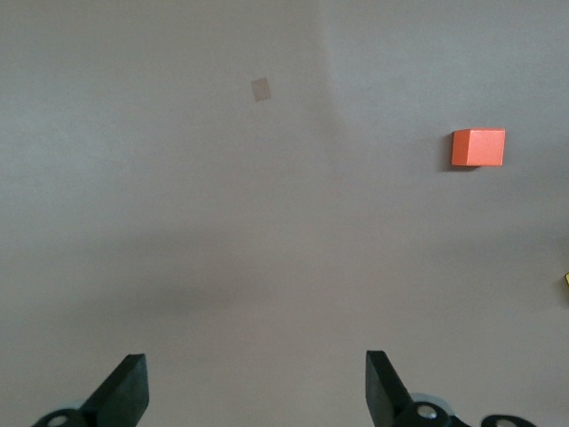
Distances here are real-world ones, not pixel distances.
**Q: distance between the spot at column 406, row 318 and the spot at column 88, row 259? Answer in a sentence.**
The real-world distance between the spot at column 406, row 318 and the spot at column 88, row 259 is approximately 507 mm.

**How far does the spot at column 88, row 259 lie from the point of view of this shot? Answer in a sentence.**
The depth of the spot at column 88, row 259 is 569 mm.

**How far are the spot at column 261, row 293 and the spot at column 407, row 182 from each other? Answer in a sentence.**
The 3D distance between the spot at column 261, row 293 and the spot at column 407, row 182 comes to 279 mm.

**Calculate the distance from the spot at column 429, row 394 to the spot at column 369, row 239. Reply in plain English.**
Straight-line distance, the spot at column 429, row 394 to the spot at column 369, row 239: 283 mm.

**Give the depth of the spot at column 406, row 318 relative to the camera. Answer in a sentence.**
The camera sees the spot at column 406, row 318 at a depth of 582 mm.

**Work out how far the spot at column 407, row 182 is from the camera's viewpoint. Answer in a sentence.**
Along the camera's viewing axis, the spot at column 407, row 182 is 551 mm out.

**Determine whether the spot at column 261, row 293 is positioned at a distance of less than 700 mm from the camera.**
Yes

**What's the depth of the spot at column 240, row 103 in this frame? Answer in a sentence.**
The spot at column 240, row 103 has a depth from the camera of 534 mm.

